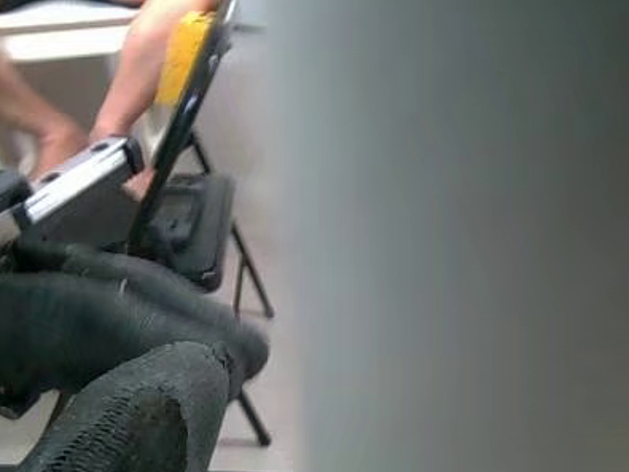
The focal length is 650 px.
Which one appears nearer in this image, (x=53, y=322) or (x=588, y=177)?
(x=588, y=177)

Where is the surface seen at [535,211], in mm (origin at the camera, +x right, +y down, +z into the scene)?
(16, -2, 46)

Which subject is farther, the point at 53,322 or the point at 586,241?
the point at 53,322

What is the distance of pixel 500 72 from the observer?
0.146ft

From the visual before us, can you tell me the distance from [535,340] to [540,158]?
15mm

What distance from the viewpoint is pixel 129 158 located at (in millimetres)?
207

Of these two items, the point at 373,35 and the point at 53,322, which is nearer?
the point at 373,35

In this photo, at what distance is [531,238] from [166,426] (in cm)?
4.5

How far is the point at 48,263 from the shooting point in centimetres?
17.0

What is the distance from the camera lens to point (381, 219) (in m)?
0.054

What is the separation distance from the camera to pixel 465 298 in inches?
2.02

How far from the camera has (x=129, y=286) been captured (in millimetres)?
161

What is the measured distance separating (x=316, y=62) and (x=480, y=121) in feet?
0.059

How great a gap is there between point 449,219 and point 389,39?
1.5 cm

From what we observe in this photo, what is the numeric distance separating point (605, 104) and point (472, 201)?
0.012 meters

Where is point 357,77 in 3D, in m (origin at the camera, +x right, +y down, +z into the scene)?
(0.004, -0.013, 0.055)

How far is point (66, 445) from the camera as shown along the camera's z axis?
0.063 m

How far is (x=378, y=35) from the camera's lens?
0.053 meters

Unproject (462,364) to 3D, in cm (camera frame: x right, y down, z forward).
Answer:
(1.3, 1.1, 5.5)

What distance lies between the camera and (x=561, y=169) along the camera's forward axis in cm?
4.4

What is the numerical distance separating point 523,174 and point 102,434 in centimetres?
4.6
